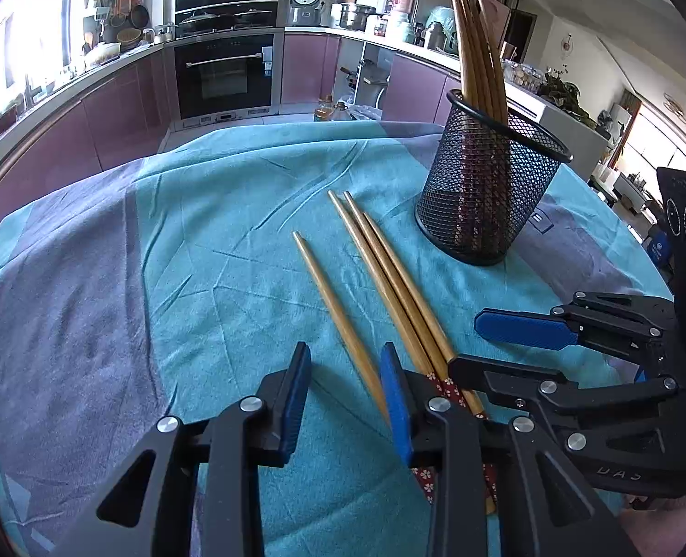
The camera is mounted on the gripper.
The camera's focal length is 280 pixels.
How much greater is the camera distance to the teal cloth located at (213, 240) than to the point at (421, 476)? (Unit: mm) -> About 64 mm
How much further from the lens than the point at (203, 199) is the point at (297, 109)? (Unit: mm) -> About 1816 mm
Check: the point at (220, 166) nearer than 80 mm to camera? True or false? -> False
How far away does the point at (210, 113) sit from the point where this was shot? (Unit: mm) -> About 1742 mm
What distance separates the point at (284, 93) from the camera? (Unit: mm) -> About 1851 mm
Say the depth of the point at (155, 230). (Unit: mm) -> About 152 mm
How far does the teal cloth located at (213, 240) sit from the point at (297, 109)? (Unit: mm) -> About 2295 mm
